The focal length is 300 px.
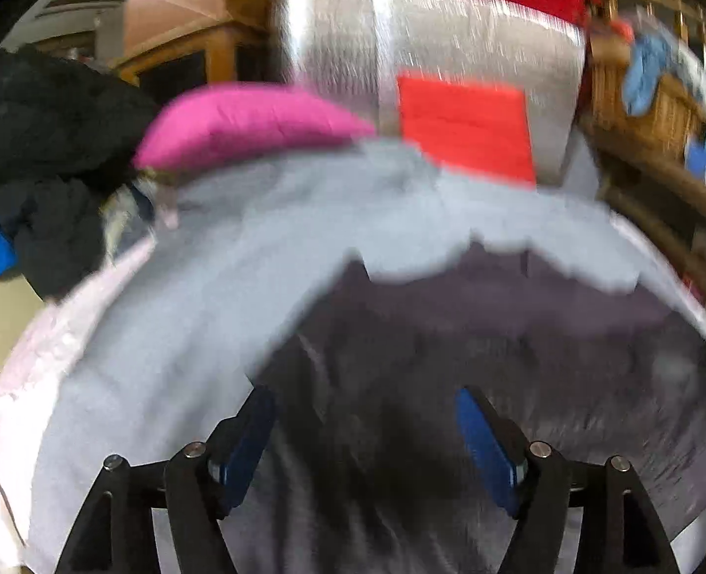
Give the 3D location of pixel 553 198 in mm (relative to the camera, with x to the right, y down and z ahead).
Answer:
(401, -188, 495)

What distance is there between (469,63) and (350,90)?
39.0 centimetres

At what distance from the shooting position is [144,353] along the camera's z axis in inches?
8.55

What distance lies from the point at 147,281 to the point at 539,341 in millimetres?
407

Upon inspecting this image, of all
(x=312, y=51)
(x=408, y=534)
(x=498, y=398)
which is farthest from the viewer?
(x=312, y=51)

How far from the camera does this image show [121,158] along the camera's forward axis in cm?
36.7

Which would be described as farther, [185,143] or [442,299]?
[185,143]

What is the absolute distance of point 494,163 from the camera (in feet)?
2.247

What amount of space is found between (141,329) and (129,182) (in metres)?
0.362

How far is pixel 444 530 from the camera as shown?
0.331 ft

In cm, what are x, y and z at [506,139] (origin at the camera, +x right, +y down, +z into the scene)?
(41.8, -41.8, 68.8)

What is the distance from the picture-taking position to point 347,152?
510 mm

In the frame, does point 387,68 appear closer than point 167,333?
No

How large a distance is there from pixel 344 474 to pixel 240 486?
0.080m

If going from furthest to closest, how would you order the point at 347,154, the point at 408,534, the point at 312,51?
the point at 312,51
the point at 347,154
the point at 408,534

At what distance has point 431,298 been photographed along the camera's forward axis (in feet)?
0.729

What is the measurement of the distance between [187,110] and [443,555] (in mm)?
557

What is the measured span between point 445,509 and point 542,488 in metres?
0.086

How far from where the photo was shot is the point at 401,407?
0.156 m

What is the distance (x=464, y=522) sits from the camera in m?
0.102

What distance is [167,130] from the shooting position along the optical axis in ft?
1.120

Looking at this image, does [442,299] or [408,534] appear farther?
[442,299]

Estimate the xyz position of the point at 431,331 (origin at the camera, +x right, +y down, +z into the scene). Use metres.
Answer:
(0.053, 0.030, 0.197)
